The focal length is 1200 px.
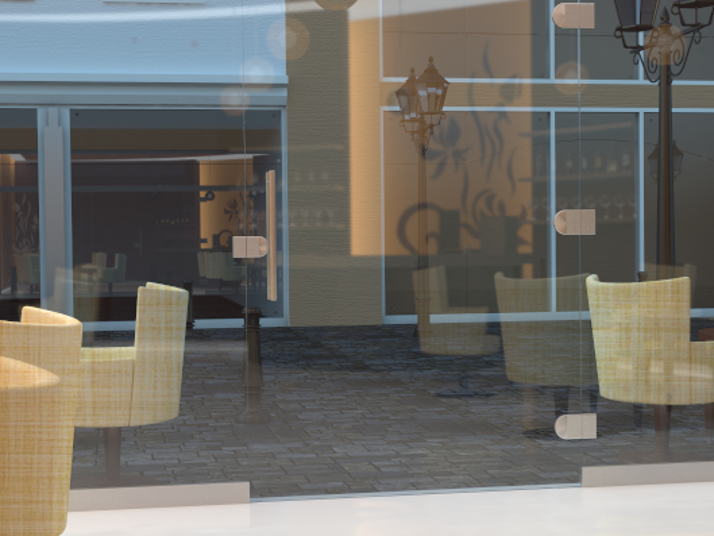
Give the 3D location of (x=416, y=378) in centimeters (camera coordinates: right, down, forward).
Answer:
(28, 53, 574)

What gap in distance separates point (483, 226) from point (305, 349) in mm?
1044

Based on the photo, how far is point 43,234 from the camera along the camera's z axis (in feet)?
17.6

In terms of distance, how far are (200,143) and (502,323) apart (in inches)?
66.4

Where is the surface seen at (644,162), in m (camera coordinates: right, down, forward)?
(1.41, -0.52, 5.95)

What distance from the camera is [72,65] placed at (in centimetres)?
538

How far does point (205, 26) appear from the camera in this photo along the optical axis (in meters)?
5.50

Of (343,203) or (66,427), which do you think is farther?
(343,203)

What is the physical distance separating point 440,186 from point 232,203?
100 centimetres

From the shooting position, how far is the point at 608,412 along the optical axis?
5941mm

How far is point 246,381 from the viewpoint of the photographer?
5.57 meters

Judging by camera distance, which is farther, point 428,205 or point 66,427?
point 428,205

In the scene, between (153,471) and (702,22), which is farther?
(702,22)

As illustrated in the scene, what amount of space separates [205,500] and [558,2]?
9.56 ft

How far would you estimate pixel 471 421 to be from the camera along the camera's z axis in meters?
5.80

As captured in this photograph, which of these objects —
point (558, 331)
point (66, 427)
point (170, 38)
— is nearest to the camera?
point (66, 427)

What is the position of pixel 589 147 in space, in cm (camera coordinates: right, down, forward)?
(113, -58, 589)

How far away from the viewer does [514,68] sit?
581 cm

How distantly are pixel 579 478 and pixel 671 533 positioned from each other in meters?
0.96

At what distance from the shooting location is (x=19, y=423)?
186 cm

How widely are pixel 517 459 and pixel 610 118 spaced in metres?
1.73

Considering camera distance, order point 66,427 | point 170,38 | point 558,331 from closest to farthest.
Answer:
point 66,427
point 170,38
point 558,331

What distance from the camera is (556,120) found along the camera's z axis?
19.2ft
